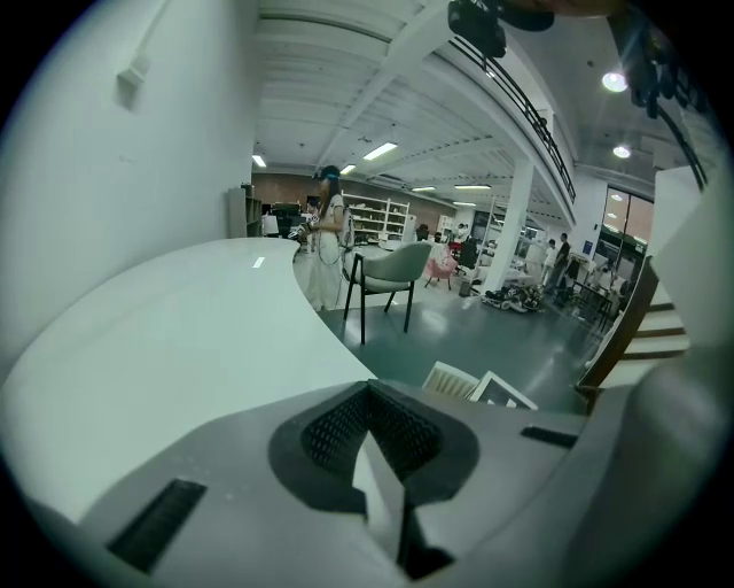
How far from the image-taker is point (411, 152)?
3.212 metres

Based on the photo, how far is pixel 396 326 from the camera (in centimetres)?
153.4

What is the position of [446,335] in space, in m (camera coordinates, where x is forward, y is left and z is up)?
(1.483, -0.751, -0.366)

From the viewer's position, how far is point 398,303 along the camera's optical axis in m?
2.100

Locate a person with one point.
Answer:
(329, 230)

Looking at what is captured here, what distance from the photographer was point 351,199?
487.6 cm

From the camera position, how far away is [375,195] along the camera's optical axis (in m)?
4.862

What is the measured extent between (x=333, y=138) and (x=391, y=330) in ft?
12.394

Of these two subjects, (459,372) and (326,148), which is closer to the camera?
(459,372)

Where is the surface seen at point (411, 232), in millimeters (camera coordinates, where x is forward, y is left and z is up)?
(4953, -1397, 1906)

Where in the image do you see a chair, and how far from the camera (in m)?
(385, 269), 1.034 m

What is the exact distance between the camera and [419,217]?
494.6cm

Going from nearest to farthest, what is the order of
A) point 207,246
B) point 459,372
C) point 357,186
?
point 459,372
point 207,246
point 357,186

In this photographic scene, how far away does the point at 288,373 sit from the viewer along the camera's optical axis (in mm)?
140

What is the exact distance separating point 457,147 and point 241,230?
3.748 m

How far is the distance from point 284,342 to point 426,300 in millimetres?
2641

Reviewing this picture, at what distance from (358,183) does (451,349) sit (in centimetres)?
522.0

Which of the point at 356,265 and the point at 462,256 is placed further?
the point at 462,256

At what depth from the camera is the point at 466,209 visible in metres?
4.650
